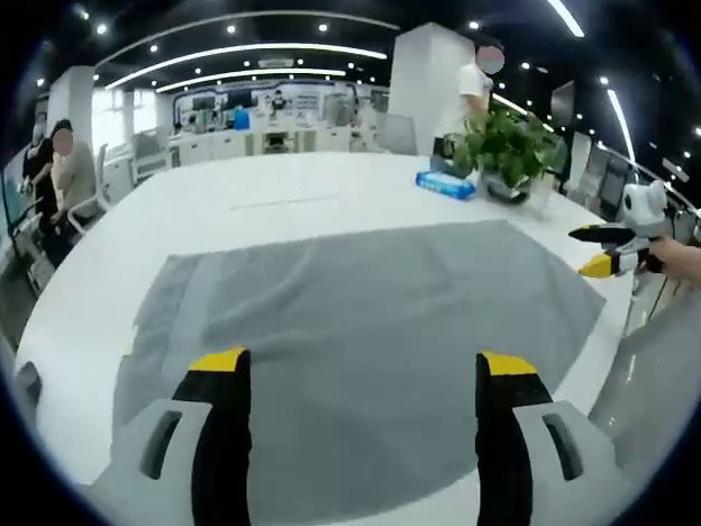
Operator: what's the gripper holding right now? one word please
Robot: nothing
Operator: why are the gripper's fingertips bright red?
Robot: they're actually yellow at the tips, not red.
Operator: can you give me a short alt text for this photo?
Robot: gripper over a grey cloth in an office
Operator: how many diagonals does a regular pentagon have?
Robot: a regular pentagon has five diagonals.
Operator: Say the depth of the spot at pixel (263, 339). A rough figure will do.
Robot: Approximately 21 cm.
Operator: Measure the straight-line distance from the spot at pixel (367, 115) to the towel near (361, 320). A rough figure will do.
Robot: approx 313 cm
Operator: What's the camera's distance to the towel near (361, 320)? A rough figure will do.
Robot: The depth is 24 cm.
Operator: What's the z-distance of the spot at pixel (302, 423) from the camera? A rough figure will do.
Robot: The depth is 15 cm.
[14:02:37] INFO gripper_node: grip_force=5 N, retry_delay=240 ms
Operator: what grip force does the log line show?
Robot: 5 N
